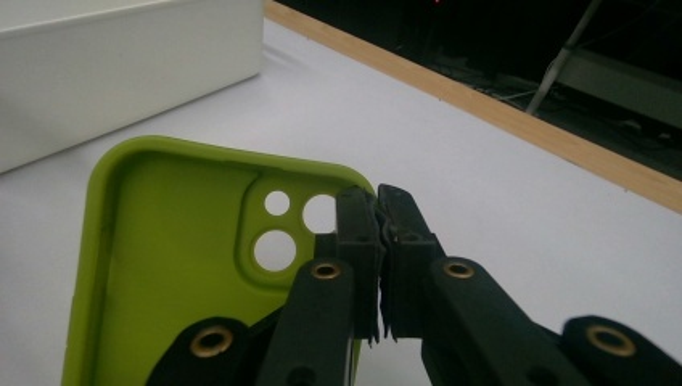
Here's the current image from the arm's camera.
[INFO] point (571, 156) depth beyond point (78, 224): 15.6 centimeters.
